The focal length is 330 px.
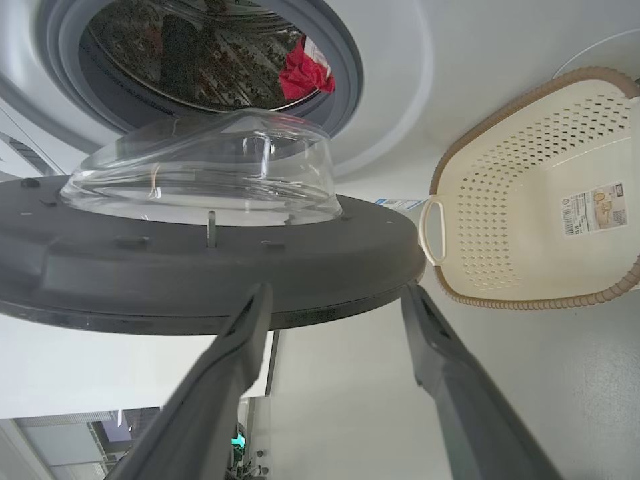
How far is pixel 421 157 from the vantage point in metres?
0.511

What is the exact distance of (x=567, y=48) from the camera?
0.281 meters

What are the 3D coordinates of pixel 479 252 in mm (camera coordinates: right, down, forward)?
(241, 19, 486)

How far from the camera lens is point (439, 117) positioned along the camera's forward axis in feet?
1.329

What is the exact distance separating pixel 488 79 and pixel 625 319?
1.116 ft

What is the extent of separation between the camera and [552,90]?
0.332 m

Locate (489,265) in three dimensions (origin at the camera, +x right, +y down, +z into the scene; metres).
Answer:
(0.253, 0.038, 0.481)

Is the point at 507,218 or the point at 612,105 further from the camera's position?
the point at 507,218

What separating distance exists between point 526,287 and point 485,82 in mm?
291

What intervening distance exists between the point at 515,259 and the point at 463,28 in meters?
0.347

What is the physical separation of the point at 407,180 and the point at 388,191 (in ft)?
0.207

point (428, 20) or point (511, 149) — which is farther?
point (511, 149)

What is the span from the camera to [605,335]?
1.350 feet

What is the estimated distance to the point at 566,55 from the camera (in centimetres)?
29.0

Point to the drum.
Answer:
(193, 67)

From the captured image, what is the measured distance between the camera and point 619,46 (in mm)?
274

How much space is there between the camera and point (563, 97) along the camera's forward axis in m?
0.338
